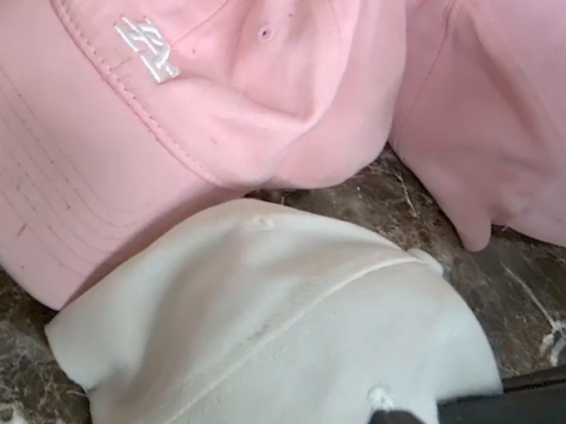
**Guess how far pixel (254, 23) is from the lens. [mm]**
Approximately 247 mm

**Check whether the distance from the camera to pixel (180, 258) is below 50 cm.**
Yes

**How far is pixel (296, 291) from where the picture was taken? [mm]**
Approximately 202 mm

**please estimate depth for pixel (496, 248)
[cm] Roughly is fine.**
Approximately 41 cm

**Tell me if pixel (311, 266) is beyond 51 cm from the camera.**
No

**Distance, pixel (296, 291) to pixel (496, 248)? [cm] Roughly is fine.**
Approximately 23 cm

